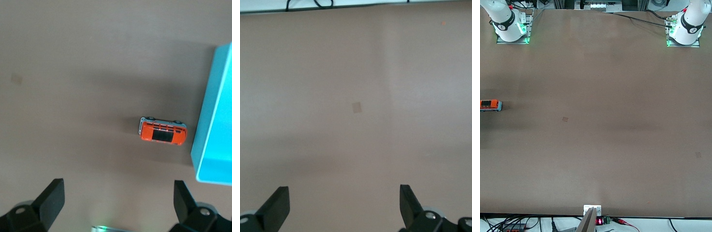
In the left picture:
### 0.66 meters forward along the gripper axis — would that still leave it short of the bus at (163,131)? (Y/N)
N

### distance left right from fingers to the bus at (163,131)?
right by 8.7 centimeters

